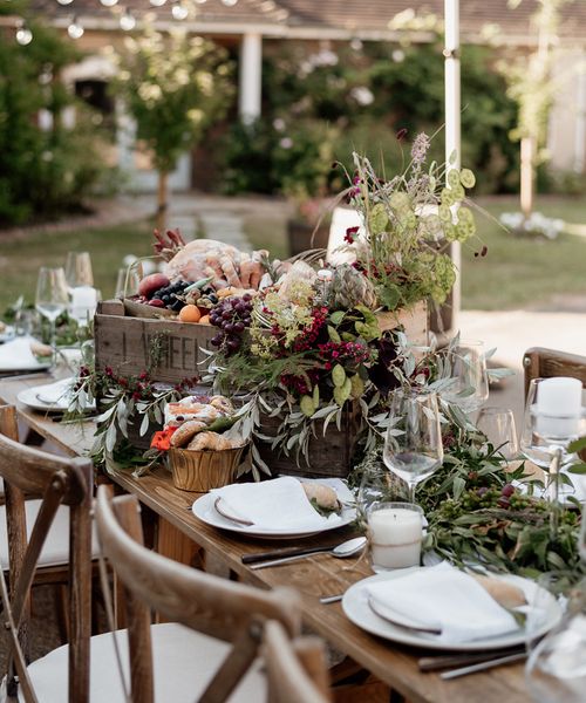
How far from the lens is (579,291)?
468 inches

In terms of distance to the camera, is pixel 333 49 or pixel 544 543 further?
pixel 333 49

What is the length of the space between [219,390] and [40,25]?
13.7 meters

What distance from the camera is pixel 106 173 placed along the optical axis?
16031 mm

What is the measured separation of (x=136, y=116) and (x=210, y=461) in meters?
11.2

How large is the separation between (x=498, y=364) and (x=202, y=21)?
40.9ft

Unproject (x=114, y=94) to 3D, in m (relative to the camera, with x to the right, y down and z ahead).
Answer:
(-2.16, -3.11, 13.57)

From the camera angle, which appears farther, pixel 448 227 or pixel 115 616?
pixel 115 616

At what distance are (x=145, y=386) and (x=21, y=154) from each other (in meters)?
12.3

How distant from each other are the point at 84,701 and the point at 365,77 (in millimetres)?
18268

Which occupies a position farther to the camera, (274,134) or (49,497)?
(274,134)

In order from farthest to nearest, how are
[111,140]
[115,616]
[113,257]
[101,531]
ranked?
[111,140]
[113,257]
[115,616]
[101,531]

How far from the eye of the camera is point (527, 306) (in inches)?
432

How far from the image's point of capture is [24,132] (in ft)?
47.5

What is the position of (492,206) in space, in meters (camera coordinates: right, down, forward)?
(3.34, -2.42, 18.75)

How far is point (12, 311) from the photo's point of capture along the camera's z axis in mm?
4719

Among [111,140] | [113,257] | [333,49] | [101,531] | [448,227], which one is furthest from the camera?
[333,49]

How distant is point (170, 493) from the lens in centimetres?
273

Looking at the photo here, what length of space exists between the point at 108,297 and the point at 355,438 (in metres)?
8.10

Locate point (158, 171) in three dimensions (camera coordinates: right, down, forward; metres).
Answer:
(-1.65, -2.21, 13.80)

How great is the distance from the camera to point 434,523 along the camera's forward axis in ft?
7.75

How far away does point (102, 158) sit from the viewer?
16031mm

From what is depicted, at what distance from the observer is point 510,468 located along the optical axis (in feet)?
9.56
